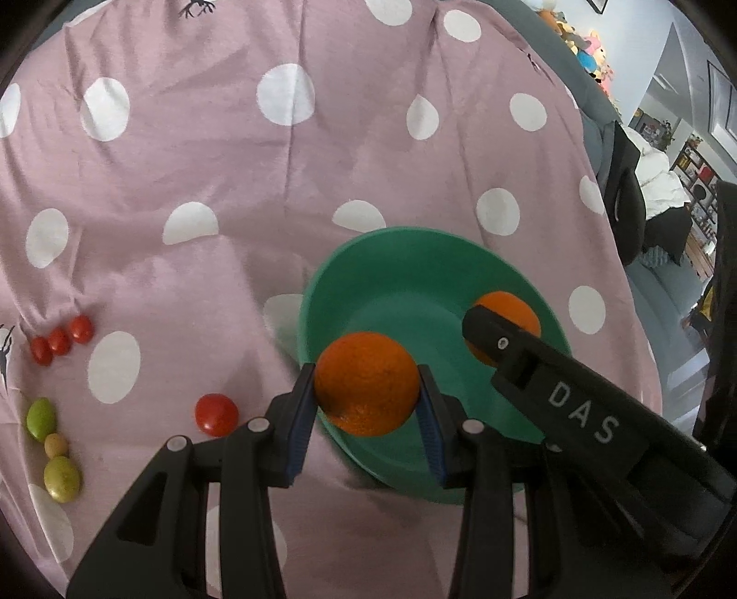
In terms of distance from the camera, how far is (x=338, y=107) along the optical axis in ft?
0.860

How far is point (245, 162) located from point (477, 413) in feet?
1.096

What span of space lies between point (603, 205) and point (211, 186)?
1.821ft

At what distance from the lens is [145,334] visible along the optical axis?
193 mm

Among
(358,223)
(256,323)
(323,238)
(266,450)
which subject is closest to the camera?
(266,450)

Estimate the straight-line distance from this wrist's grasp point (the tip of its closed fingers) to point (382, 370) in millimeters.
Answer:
38

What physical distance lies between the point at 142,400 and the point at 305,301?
16.6 centimetres

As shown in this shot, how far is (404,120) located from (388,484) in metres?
0.385

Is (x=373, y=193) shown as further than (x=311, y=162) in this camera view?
Yes

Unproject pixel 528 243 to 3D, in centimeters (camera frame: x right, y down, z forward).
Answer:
(21.9, -8.0, 33.9)

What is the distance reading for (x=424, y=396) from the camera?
0.310 ft

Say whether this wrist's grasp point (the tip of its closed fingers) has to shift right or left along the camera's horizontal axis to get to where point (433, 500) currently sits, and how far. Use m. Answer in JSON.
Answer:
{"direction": "right", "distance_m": 0.030}

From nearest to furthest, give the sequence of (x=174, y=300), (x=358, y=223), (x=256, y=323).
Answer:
(x=256, y=323), (x=174, y=300), (x=358, y=223)

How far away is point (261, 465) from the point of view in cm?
6.2

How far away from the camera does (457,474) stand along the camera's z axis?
61 mm

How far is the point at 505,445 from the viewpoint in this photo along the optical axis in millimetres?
65

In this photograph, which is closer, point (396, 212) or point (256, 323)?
point (256, 323)

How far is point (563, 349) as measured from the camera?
18.5cm

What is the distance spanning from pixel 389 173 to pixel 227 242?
0.224 metres

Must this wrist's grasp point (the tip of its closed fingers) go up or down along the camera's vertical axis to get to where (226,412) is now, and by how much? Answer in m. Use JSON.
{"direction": "down", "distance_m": 0.037}

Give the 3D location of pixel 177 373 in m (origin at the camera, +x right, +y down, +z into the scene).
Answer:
(-0.154, 0.058, 0.183)

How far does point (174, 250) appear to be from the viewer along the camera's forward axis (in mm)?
218

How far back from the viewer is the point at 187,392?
177 mm

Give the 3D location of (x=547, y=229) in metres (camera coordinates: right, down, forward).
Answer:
(0.254, -0.101, 0.335)

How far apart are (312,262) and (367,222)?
11.2 centimetres

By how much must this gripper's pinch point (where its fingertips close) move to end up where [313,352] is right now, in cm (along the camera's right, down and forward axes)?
(-3.2, -0.5, 2.9)

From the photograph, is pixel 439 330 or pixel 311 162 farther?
pixel 311 162
